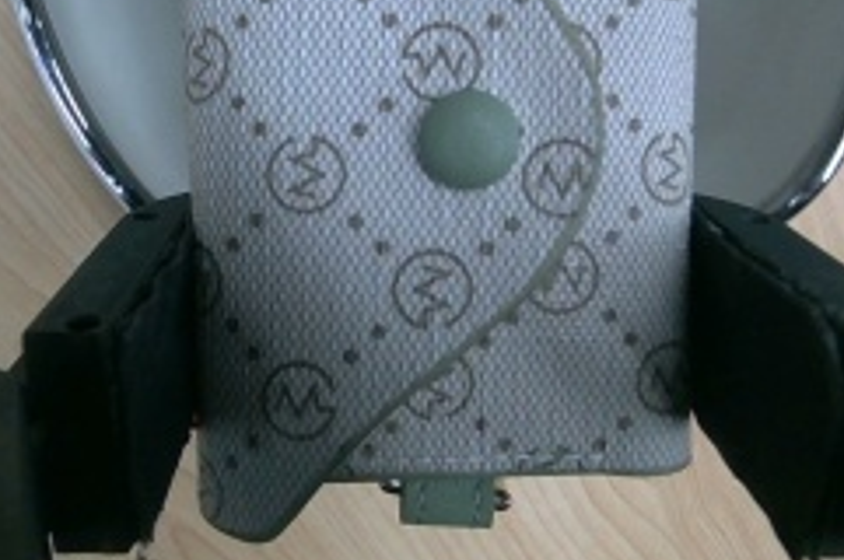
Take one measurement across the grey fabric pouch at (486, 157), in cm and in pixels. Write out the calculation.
Real size ≈ 5.2 cm
Edges: (194, 157), (688, 157)
Size in the image = 688 - 194 = 494 px
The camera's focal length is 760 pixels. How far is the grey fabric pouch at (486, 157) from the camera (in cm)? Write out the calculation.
Depth = focal length × real size / size in the image = 760 × 5.2 / 494 = 8.0 cm
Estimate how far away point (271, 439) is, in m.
0.08
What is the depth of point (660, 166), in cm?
7.9
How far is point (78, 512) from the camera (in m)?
0.07
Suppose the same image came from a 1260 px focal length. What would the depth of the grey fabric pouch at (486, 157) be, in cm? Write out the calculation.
Depth = focal length × real size / size in the image = 1260 × 5.2 / 494 = 13.3 cm
